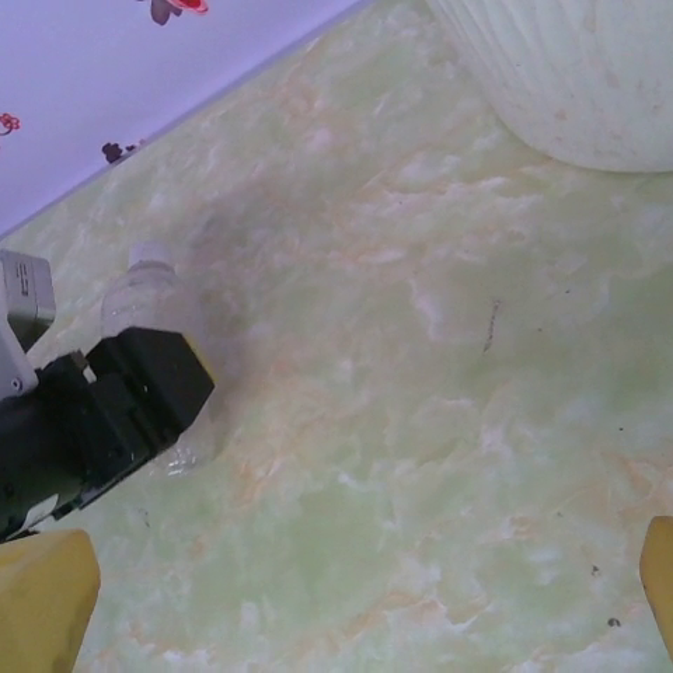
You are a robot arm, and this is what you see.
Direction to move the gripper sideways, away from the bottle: right.
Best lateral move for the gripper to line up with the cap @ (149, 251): left.
